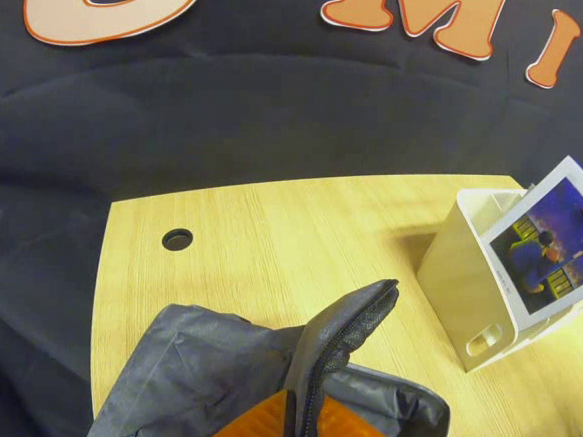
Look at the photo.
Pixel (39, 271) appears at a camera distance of 59.7 cm.
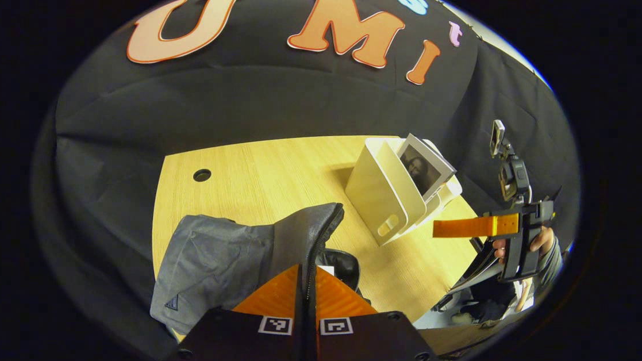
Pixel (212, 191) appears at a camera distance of 46.9 cm.
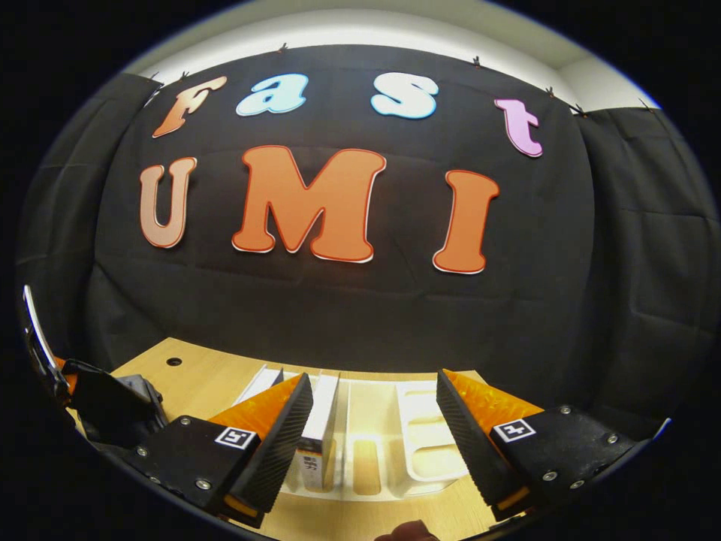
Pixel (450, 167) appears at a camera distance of 53.7 cm.
